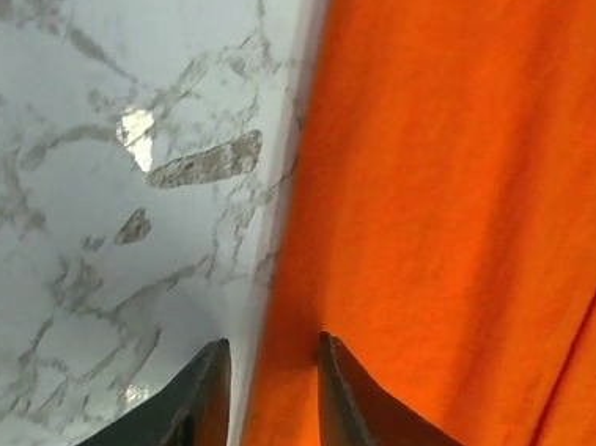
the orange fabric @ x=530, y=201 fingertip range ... 88 mm
